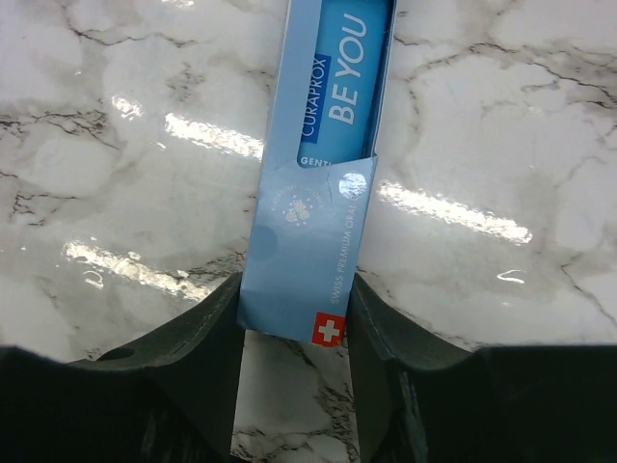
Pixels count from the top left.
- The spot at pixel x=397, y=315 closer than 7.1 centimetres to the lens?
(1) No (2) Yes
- 1
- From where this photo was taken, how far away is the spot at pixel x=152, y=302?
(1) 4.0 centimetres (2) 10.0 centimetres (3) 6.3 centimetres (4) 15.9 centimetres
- 4
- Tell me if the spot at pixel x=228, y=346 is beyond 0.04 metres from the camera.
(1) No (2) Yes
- 2
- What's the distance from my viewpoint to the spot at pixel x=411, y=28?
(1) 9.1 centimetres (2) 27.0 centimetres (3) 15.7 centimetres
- 3
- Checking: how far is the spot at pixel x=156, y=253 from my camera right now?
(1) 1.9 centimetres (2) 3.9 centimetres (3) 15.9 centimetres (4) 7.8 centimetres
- 3
